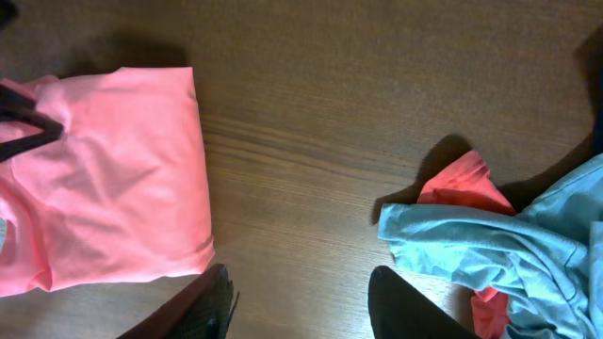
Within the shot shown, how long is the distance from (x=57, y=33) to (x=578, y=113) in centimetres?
50.0

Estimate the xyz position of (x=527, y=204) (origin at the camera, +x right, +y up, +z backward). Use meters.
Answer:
(0.223, -0.035, -0.295)

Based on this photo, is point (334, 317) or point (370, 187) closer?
point (370, 187)

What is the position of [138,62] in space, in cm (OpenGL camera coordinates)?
(-15.6, 10.3, -29.5)

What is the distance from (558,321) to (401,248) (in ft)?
0.46

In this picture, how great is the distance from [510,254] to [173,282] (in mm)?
330

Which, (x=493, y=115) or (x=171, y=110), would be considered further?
(x=493, y=115)

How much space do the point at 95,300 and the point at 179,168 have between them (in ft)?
0.72

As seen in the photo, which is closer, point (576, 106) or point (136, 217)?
point (136, 217)

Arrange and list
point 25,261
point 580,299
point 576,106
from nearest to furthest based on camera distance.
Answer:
point 25,261 < point 580,299 < point 576,106

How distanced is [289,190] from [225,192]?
0.07m

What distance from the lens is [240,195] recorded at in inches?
12.29

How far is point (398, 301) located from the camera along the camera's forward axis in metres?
0.07

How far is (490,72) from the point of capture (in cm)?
27.8

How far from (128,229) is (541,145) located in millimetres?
376

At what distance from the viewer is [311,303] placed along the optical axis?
1.078ft

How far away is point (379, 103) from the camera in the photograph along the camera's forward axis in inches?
11.35

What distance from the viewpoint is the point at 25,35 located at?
29.8 centimetres

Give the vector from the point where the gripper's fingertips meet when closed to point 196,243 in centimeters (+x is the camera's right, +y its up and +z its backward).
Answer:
(-8.8, -3.0, -16.9)

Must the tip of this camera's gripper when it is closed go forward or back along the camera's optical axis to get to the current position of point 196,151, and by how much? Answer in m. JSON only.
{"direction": "forward", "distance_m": 0.168}

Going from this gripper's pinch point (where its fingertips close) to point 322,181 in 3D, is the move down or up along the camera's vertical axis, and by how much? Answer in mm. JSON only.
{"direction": "up", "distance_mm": 22}

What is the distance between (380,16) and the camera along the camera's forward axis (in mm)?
276

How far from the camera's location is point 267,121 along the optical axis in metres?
0.30

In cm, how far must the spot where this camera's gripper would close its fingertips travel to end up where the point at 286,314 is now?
26.9

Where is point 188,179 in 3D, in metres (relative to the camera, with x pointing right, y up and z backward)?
(-0.093, -0.009, -0.259)

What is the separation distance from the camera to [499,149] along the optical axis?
0.946ft

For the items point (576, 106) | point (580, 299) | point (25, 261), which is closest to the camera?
point (25, 261)
